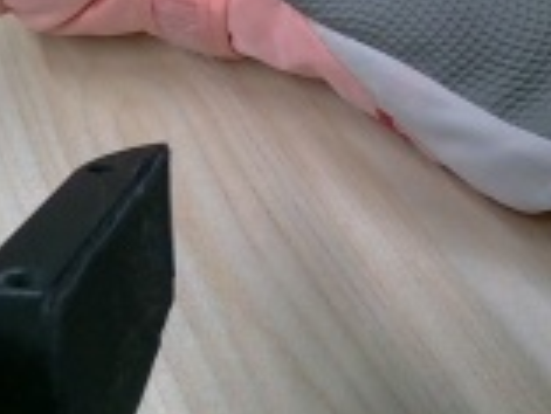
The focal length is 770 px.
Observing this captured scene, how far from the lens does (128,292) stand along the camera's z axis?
8.5 cm

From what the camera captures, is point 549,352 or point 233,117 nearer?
point 549,352

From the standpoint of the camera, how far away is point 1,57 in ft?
0.609

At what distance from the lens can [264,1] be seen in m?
0.145

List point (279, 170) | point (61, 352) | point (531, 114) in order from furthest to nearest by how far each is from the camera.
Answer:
point (279, 170)
point (531, 114)
point (61, 352)

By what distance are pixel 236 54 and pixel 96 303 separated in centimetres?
9.2

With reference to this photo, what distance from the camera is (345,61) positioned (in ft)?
0.458

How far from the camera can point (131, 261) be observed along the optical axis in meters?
0.086

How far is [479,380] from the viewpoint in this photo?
13.6 cm

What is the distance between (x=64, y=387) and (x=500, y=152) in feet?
0.288

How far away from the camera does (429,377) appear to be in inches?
5.42

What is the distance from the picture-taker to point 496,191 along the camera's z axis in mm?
137

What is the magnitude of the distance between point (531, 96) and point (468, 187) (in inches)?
1.05

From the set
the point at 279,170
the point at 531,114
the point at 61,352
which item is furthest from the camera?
the point at 279,170

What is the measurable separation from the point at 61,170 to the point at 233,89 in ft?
0.134

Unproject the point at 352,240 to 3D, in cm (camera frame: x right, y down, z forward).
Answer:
(1.6, 0.6, 15.1)

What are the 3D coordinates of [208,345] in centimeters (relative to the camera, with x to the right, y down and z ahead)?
(-1.2, 2.6, 14.7)

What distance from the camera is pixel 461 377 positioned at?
5.38 inches

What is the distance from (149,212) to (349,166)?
73 mm

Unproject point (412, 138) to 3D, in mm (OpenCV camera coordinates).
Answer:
(26, -13, 143)

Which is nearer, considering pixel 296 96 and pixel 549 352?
pixel 549 352

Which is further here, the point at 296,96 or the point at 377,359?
the point at 296,96
